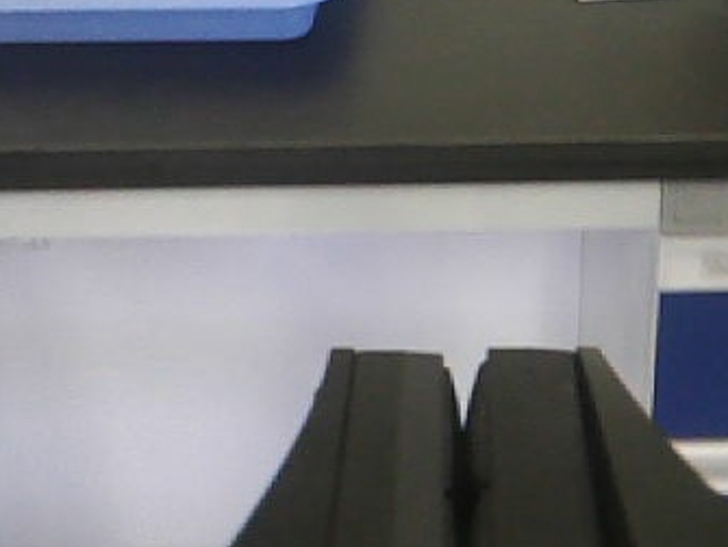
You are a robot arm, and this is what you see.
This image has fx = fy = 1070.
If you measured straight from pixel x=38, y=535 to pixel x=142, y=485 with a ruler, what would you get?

0.14 m.

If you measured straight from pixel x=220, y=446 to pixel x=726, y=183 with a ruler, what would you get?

0.74 m.

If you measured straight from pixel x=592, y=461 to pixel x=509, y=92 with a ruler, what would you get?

0.48 m.

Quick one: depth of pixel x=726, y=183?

0.54 m.

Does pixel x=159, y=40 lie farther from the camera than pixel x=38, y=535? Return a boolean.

False

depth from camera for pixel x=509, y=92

0.56 m.

